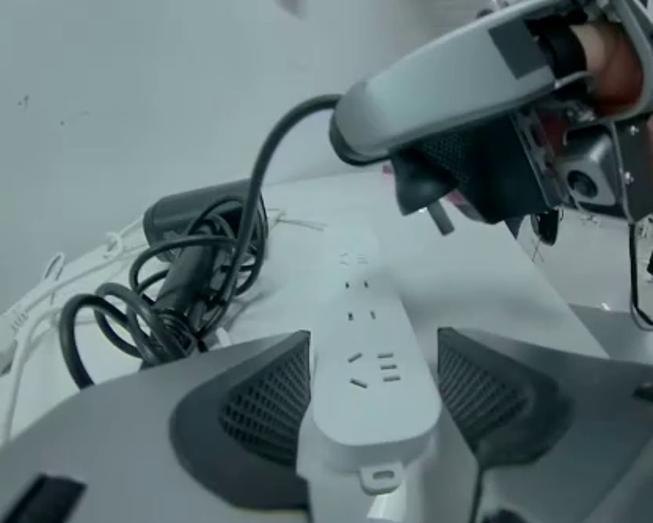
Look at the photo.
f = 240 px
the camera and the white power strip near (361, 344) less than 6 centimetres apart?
No
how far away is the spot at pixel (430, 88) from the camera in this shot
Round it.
Approximately 5 centimetres
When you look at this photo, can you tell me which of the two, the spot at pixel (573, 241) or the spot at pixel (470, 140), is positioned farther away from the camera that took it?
The spot at pixel (573, 241)
